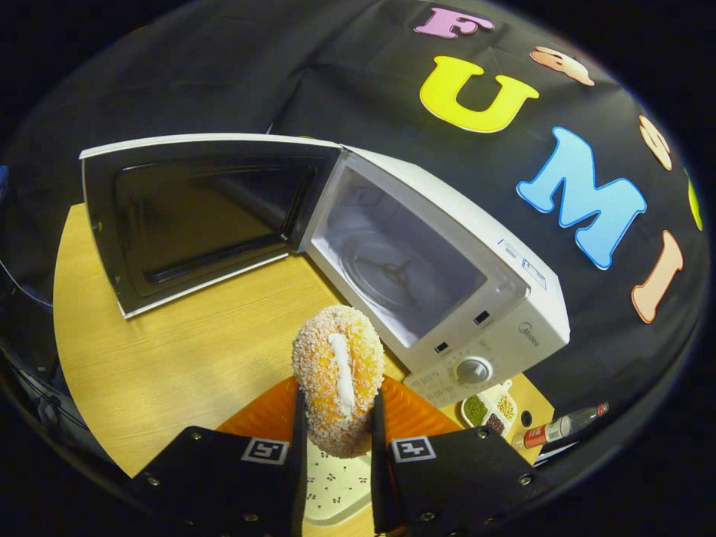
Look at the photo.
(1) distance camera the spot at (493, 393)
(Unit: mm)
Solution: ~372 mm
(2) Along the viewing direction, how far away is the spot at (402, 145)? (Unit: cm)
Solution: ~61.2 cm
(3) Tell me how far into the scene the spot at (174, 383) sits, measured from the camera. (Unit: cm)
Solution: ~19.3 cm
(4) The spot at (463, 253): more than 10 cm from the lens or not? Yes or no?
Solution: Yes
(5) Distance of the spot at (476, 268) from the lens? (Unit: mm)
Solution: ~264 mm
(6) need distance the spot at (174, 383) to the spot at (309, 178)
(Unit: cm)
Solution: ~36.3 cm
